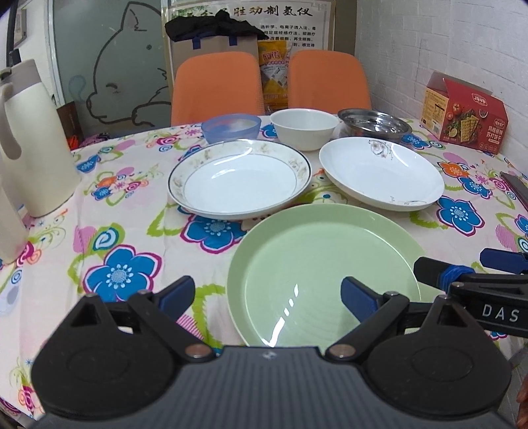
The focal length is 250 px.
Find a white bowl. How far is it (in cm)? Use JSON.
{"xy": [307, 133], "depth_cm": 34.5}
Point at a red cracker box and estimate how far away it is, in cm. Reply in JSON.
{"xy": [462, 114], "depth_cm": 40.6}
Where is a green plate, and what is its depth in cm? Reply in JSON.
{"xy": [290, 264], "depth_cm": 21.8}
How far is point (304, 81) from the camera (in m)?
0.869
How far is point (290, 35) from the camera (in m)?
1.096
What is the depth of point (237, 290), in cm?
18.9
